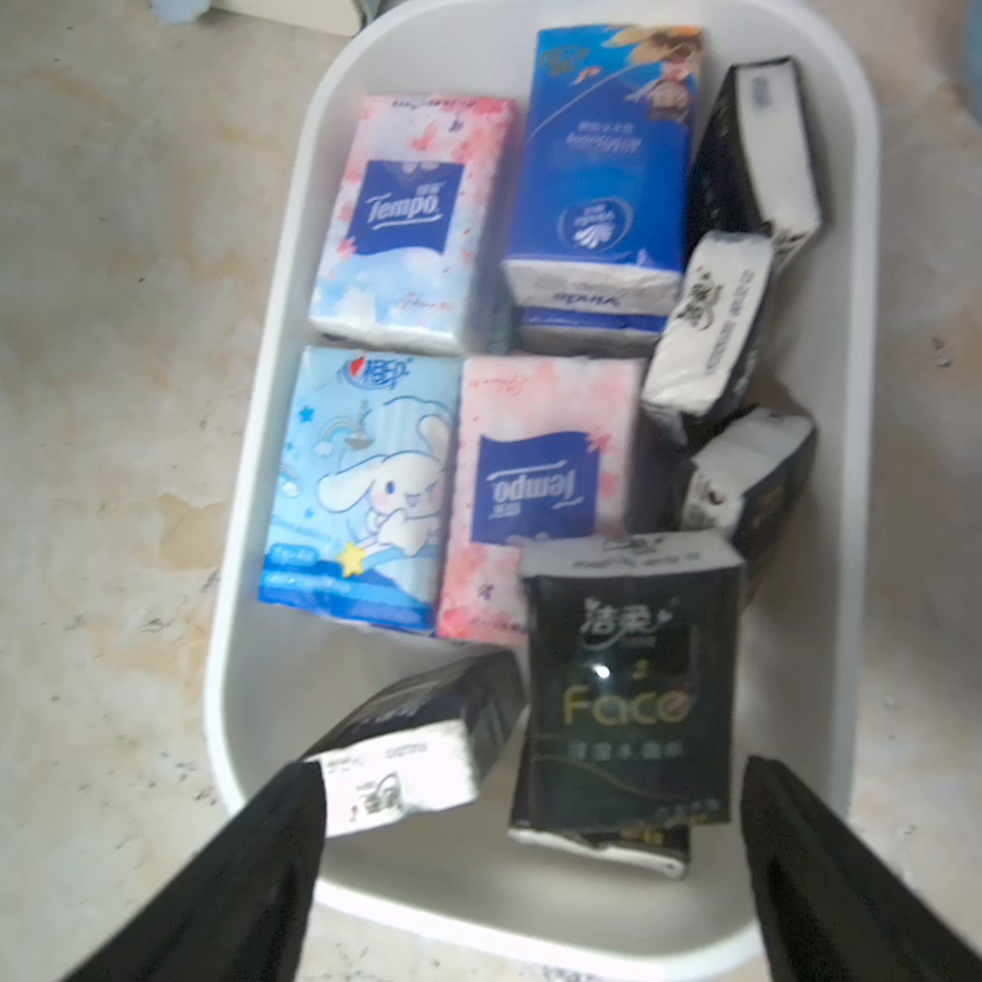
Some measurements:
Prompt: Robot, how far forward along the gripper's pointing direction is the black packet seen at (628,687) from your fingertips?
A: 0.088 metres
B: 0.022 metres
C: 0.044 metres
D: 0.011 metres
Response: B: 0.022 metres

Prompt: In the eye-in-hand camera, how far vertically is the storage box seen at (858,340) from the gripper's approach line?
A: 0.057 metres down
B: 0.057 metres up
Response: B: 0.057 metres up

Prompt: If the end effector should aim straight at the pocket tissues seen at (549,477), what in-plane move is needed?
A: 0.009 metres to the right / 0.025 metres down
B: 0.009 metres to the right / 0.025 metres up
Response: B: 0.009 metres to the right / 0.025 metres up

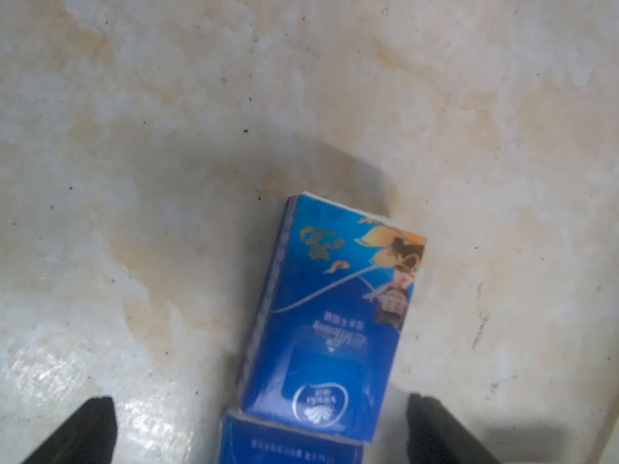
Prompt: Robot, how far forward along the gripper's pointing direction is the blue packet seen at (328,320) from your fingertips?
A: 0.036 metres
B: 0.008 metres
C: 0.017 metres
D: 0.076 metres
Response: A: 0.036 metres

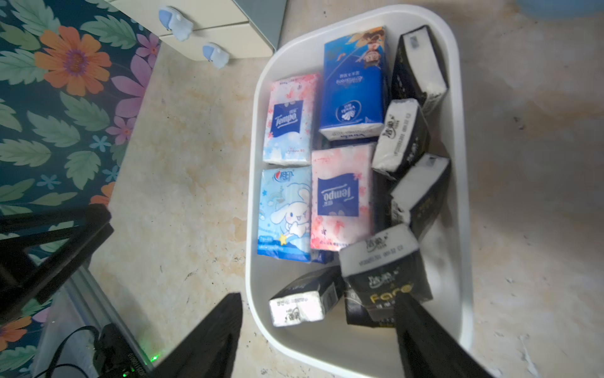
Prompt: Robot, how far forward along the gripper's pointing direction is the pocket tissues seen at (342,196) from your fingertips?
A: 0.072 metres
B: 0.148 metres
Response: A: 0.072 metres

